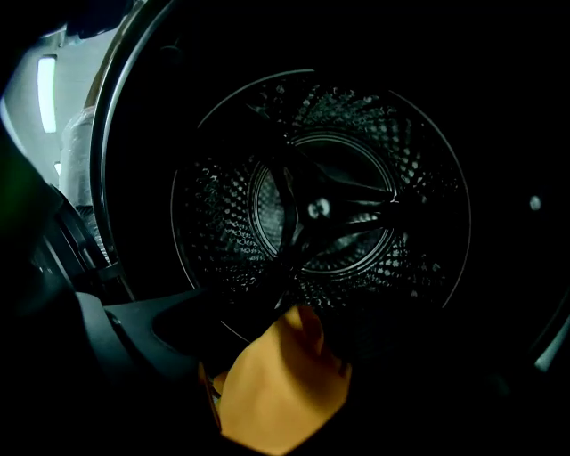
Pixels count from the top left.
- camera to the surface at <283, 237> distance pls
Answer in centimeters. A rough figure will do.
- Around 48 cm.
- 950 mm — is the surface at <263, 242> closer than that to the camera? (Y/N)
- Y
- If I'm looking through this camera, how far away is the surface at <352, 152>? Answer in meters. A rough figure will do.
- The camera is 0.35 m from the surface at <352, 152>.
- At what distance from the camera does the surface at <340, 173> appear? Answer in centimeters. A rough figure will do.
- 38 cm, roughly.
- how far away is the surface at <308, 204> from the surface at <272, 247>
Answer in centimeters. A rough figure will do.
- Estimated: 22 cm.
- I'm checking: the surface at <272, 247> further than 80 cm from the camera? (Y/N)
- N
